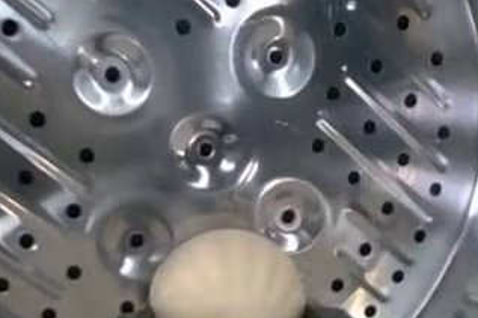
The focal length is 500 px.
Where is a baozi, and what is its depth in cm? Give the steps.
Position in the image: (229, 296)
Edge pixels: (150, 299), (303, 293)
Size in pixels = sqrt((303 - 150)**2 + (299 - 293)**2) = 153 px
Actual size ~ 6.8 cm
Depth = focal length * actual size / size in pixels = 500 * 6.8 / 153 = 22.2 cm
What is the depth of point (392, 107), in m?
0.240
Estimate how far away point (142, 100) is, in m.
0.215
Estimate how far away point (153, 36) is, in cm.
21.1
